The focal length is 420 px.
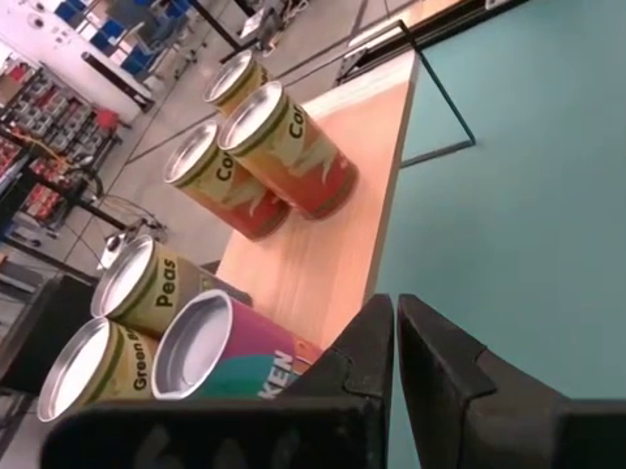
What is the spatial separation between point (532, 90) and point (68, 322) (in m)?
2.525

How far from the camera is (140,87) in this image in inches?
213.70

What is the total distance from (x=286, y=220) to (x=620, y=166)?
313mm

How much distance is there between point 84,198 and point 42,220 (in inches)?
30.31

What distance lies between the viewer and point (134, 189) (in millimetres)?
4393

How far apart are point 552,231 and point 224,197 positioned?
299mm

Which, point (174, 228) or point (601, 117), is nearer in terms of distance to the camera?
point (601, 117)

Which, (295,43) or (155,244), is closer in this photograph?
(155,244)

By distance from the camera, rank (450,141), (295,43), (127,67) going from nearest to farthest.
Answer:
1. (450,141)
2. (295,43)
3. (127,67)

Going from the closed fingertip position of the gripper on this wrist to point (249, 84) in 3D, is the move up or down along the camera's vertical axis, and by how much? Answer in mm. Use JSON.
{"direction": "up", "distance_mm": 164}

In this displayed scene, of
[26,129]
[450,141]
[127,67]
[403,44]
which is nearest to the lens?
[450,141]

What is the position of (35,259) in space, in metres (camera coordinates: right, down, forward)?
(-1.934, 0.180, 3.156)

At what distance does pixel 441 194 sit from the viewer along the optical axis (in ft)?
1.609

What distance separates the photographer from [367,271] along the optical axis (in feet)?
0.973

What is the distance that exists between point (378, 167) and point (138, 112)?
19.534 feet

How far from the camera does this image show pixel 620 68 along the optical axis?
413 millimetres

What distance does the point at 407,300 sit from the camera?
0.098 meters

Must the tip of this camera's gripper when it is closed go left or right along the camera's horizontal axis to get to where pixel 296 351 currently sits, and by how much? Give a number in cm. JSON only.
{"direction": "left", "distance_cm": 3.0}

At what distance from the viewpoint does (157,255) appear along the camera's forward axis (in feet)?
1.020

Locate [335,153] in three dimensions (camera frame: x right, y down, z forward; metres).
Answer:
(0.020, -0.067, 0.347)

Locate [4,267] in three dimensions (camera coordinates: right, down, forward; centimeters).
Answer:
(-169.9, 18.5, 250.5)

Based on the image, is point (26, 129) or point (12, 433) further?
point (26, 129)

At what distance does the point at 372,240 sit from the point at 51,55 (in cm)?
594.3

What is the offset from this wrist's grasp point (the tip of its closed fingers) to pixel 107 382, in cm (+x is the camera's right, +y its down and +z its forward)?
(-14.4, 6.9, 15.7)

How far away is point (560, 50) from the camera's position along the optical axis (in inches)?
19.08

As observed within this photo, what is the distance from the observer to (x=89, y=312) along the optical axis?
2.460 meters

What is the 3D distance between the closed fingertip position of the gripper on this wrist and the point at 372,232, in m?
0.209
